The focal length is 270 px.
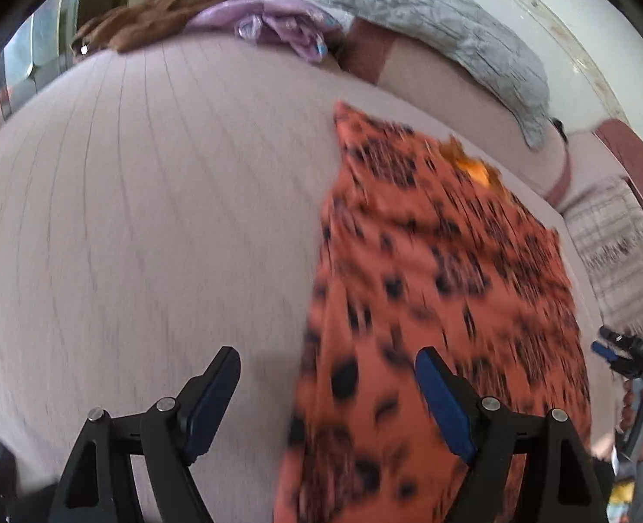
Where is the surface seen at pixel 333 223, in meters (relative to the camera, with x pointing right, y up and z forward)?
(0.009, 0.027, 0.191)

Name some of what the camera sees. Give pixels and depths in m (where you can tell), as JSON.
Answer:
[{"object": "crumpled lilac cloth", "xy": [284, 29]}, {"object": "bed", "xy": [132, 207], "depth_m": 0.151}, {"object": "orange black-spotted garment", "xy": [436, 285], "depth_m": 0.199}, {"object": "striped blanket", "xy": [622, 250]}, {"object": "grey pillow", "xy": [479, 55]}]

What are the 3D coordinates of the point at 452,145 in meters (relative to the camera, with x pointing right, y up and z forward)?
(0.200, 0.182, 0.349)

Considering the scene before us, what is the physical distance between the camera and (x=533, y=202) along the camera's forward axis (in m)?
0.51

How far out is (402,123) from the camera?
1.256 ft

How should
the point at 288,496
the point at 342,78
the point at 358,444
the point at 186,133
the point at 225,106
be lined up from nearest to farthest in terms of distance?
the point at 288,496 → the point at 358,444 → the point at 186,133 → the point at 225,106 → the point at 342,78

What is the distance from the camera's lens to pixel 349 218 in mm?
190

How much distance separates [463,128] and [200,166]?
0.62 m

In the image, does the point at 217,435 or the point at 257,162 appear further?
the point at 257,162

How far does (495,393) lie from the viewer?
16.7 centimetres

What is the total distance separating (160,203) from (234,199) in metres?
0.06

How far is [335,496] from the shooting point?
0.333ft

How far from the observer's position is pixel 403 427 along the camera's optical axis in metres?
0.13

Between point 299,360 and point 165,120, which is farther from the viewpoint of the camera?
point 165,120

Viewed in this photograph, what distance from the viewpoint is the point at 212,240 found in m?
0.16

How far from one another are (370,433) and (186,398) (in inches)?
4.19

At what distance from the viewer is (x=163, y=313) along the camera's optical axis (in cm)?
12.7

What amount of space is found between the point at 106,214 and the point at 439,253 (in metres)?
0.26
